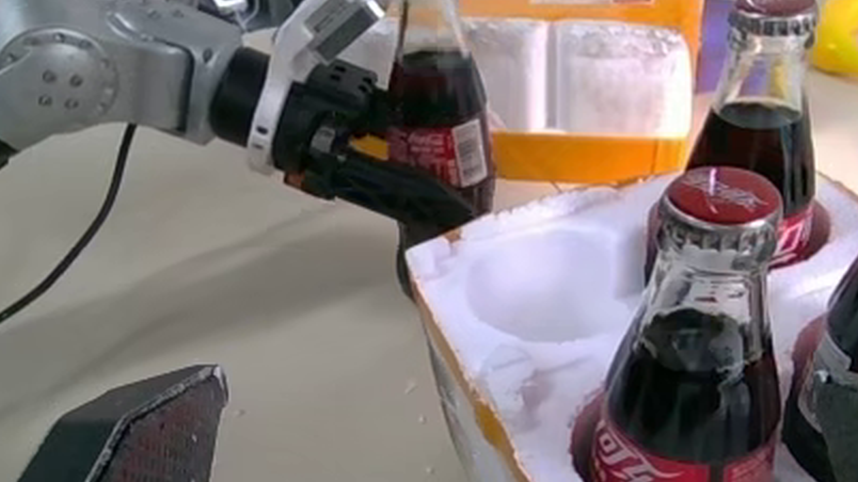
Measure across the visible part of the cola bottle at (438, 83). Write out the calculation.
Physical size ≈ 4.3 cm
Endpoints: (389, 90), (480, 79)
Size in pixels = √((480 - 389)² + (90 - 79)²) = 92 px
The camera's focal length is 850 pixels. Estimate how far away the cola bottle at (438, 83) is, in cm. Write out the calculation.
Depth = focal length · physical size / size in pixels = 850 · 4.3 / 92 = 39.7 cm
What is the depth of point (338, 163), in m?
0.398
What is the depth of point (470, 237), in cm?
32.9
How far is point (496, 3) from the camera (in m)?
0.486
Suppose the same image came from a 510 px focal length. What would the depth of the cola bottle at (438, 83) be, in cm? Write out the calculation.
Depth = focal length · physical size / size in pixels = 510 · 4.3 / 92 = 23.8 cm
